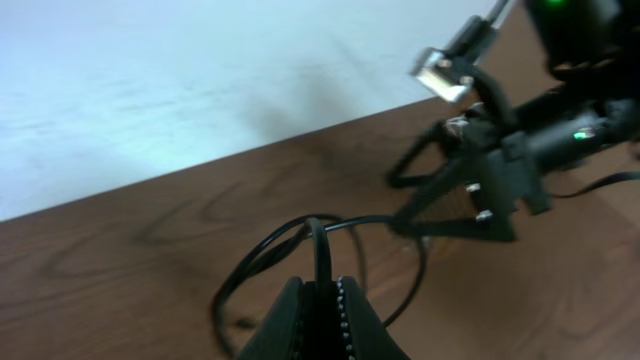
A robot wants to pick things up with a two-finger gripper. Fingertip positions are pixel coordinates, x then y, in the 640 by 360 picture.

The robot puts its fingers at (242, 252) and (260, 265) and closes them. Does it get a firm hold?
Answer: No

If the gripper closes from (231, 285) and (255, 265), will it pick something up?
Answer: No

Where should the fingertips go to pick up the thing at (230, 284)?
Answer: [[228, 261], [259, 286]]

